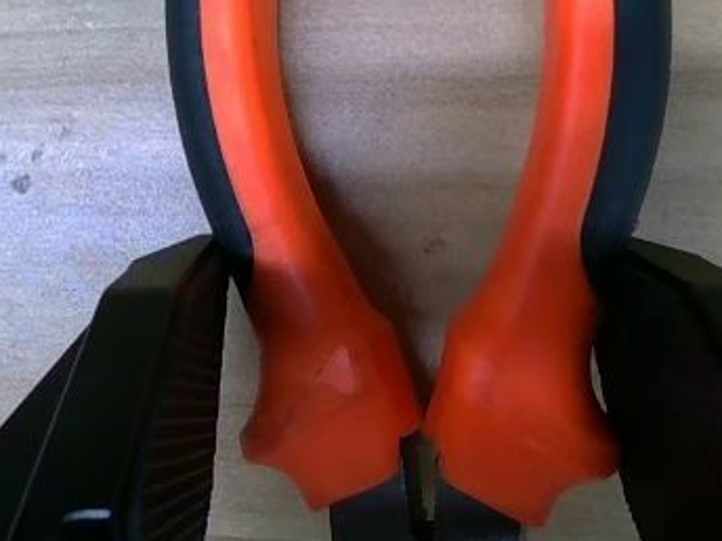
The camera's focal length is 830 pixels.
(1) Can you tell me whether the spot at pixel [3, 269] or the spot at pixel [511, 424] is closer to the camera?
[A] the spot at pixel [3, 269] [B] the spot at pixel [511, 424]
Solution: B
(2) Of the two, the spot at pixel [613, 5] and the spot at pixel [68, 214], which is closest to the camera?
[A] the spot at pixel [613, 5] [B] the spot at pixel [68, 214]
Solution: A
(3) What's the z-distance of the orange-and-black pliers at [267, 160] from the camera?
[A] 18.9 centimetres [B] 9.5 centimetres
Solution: B
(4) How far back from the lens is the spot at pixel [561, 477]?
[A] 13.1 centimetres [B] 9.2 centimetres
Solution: B
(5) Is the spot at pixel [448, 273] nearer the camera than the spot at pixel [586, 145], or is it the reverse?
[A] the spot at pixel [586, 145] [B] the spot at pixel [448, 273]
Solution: A
